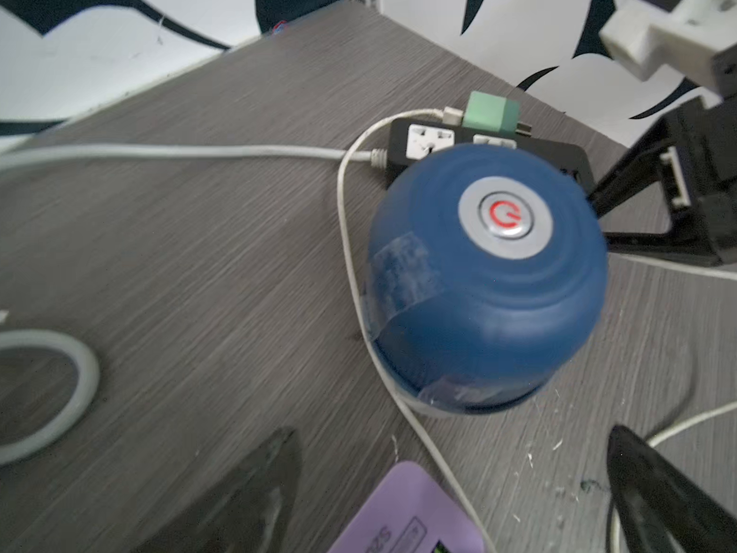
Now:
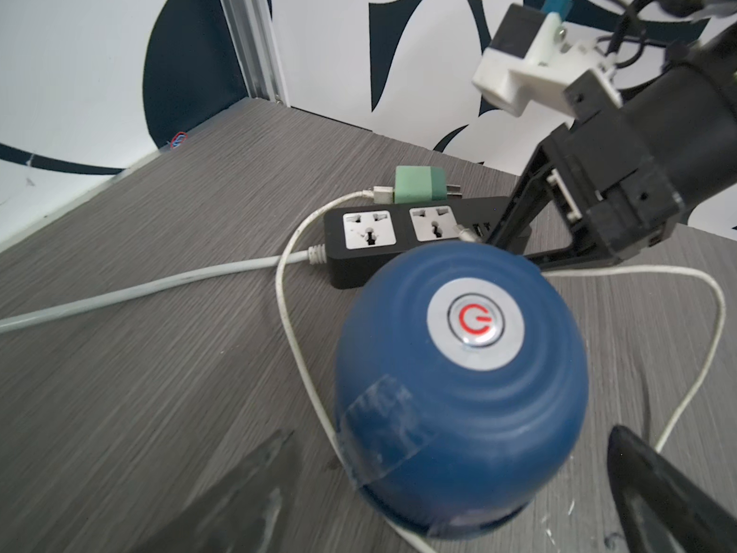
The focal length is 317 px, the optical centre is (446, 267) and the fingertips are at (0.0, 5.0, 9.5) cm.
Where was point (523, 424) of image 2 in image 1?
[525, 309]
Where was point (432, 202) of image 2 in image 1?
[499, 134]
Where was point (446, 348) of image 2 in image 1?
[470, 228]
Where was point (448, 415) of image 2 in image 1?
[457, 279]
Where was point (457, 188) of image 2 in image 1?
[528, 128]
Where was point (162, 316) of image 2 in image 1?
[243, 178]
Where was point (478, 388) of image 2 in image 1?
[490, 268]
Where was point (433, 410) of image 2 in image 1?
[444, 271]
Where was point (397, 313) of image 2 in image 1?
[432, 188]
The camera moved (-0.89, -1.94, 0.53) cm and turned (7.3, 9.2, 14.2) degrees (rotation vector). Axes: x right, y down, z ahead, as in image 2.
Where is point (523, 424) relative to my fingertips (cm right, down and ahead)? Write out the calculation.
Same point in image 1: (525, 309)
Lens distortion: small, but non-square pixels can throw off triangulation
Estimated depth ≈ 8.1 cm
Right of the camera ≈ 2.0 cm
Down from the camera ≈ 3.8 cm
Offset = (right, down, depth) − fingertips = (2.0, 3.8, 8.1) − (0.0, 5.0, 9.5) = (2.0, -1.2, -1.4) cm
Between the fingers? maybe
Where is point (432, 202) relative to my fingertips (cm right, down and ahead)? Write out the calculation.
Same point in image 1: (499, 134)
Lens distortion: small, but non-square pixels can throw off triangulation
Estimated depth ≈ 26.0 cm
Right of the camera ≈ -1.1 cm
Down from the camera ≈ -5.0 cm
Offset = (right, down, depth) − fingertips = (-1.1, -5.0, 26.0) − (0.0, 5.0, 9.5) = (-1.1, -10.0, 16.5) cm
Between the fingers? no
